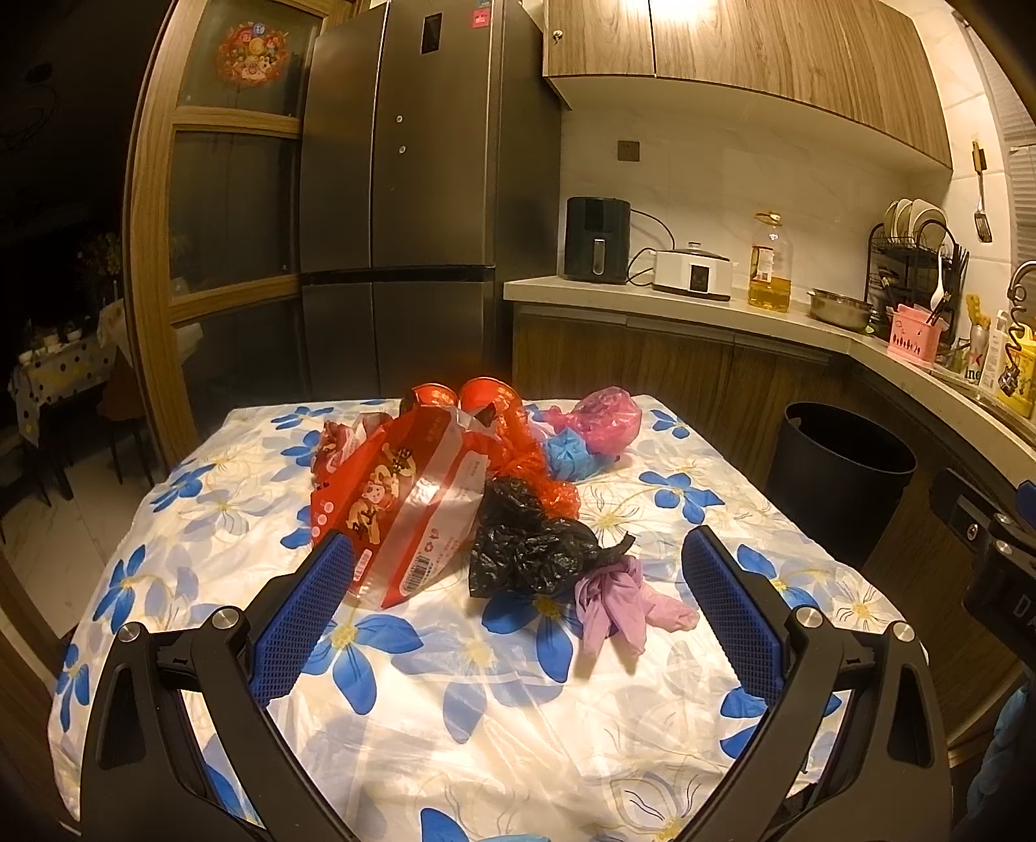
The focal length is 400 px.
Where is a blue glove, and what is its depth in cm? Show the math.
Location: (574, 454)
Opposite edges: (561, 431), (586, 478)
Apparent span = sqrt((586 - 561)^2 + (478 - 431)^2) = 53 px
Real span: about 5.6 cm
Distance from the camera = focal length * real span / apparent span = 400 * 5.6 / 53 = 42.3 cm
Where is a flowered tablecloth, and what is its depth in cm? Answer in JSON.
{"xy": [454, 700], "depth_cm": 19.3}
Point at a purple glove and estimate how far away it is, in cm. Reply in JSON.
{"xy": [616, 603], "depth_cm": 25.7}
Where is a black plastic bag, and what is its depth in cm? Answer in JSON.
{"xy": [525, 545], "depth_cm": 25.7}
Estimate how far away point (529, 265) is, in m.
1.21
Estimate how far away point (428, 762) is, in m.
0.15
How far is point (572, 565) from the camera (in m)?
0.25
